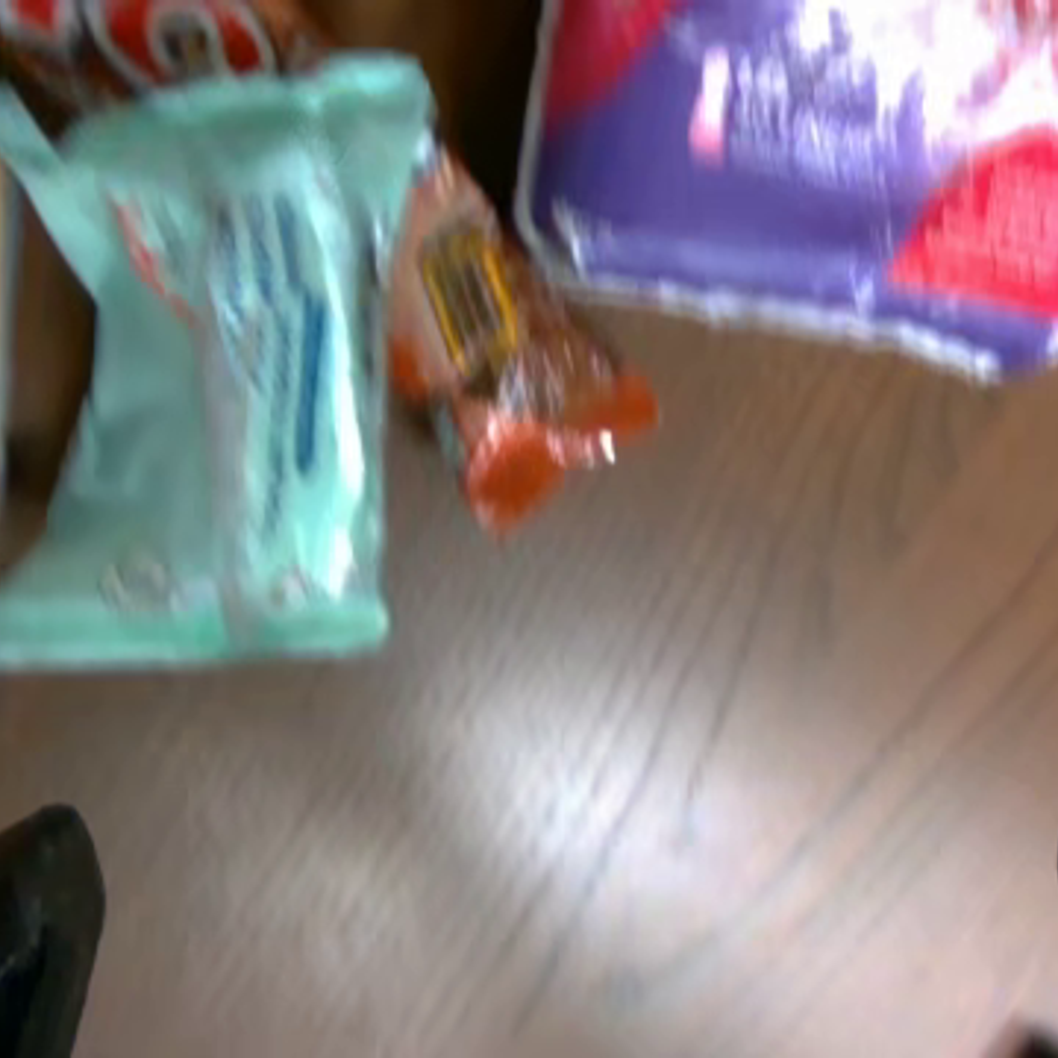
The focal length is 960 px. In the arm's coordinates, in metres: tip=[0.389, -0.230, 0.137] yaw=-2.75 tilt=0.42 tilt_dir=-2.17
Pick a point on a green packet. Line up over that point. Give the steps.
Green packet: at (221, 192)
Going straight down, the gripper lands at: (378, 609)
Error right in the image: about -0.024 m
Error up in the image: about 0.077 m
Image right, in the arm's axes = (cos(yaw), sin(yaw)) = (cos(-2.75), sin(-2.75)) = (-0.924, -0.382)
Image up, in the arm's axes = (-sin(yaw), cos(yaw)) = (0.382, -0.924)
Move = error right * image right + error up * image up = -0.024 * (-0.924, -0.382) + 0.077 * (0.382, -0.924) = (0.052, -0.062) m
Target = tip + move = (0.389, -0.230) + (0.052, -0.062) = (0.441, -0.292) m
Length of the move = sqrt(0.052^2 + (-0.062)^2) = 0.081 m
Lined up already (within 0.02 m)? 0.081 >= 0.02, so no
